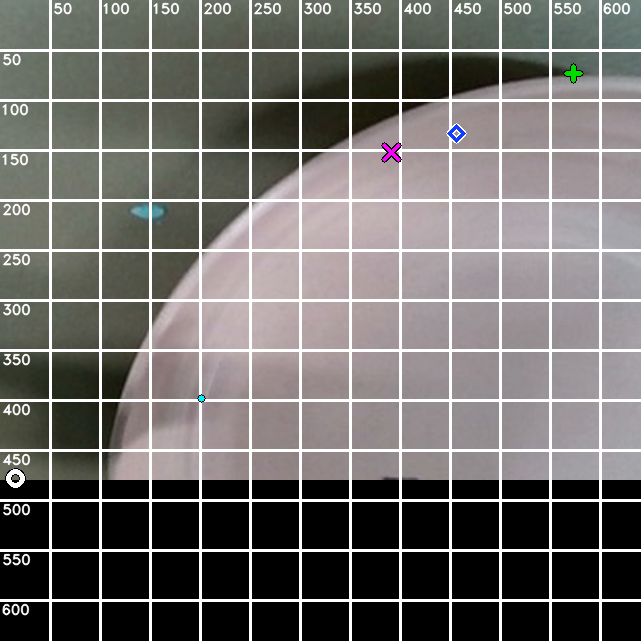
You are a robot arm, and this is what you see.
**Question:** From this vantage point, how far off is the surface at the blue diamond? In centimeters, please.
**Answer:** about 18.2 centimeters

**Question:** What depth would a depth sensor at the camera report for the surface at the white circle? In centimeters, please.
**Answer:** about 19.9 centimeters

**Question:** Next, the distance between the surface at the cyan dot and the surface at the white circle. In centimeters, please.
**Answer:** about 5.4 centimeters

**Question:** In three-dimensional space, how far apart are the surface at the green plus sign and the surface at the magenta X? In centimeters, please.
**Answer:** about 4.5 centimeters

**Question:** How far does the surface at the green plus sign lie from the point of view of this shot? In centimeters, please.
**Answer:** about 18.7 centimeters

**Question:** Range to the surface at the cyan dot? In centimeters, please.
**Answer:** about 19.6 centimeters

